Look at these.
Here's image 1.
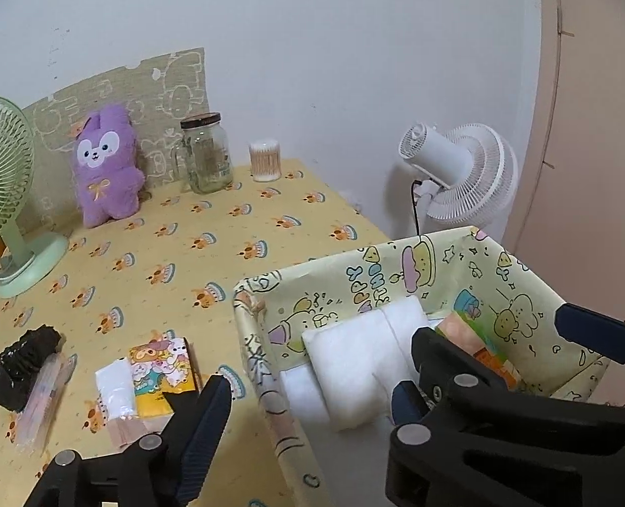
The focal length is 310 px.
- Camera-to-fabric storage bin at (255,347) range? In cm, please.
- 13.4 centimeters.
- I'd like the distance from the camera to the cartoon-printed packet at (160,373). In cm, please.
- 20.1 centimeters.
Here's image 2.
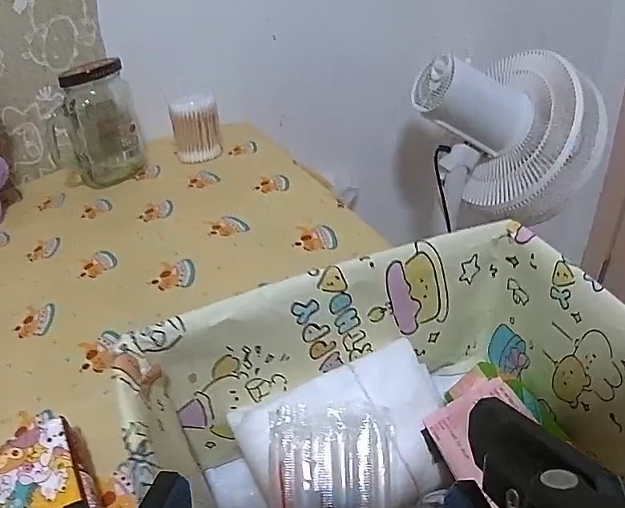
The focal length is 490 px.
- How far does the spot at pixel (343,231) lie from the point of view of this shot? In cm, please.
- 41.7 centimeters.
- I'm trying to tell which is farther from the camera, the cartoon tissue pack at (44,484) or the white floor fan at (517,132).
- The white floor fan.
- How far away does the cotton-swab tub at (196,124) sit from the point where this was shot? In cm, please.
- 55.0 centimeters.
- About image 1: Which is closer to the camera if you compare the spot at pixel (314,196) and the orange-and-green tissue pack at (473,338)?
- The orange-and-green tissue pack at (473,338).
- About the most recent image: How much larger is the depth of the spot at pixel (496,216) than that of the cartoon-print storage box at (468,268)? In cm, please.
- 47.2 centimeters.
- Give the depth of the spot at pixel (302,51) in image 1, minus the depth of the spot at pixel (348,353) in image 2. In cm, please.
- 35.4 centimeters.
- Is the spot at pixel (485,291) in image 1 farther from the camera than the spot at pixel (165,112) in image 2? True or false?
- False.
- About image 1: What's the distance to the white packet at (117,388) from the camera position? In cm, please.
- 19.8 centimeters.
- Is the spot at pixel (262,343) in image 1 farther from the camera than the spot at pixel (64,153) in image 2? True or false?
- False.
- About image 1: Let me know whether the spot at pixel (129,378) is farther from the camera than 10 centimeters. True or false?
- True.
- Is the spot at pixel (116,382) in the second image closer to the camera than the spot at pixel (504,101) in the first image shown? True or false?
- True.
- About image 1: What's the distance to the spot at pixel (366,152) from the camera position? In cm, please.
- 76.3 centimeters.
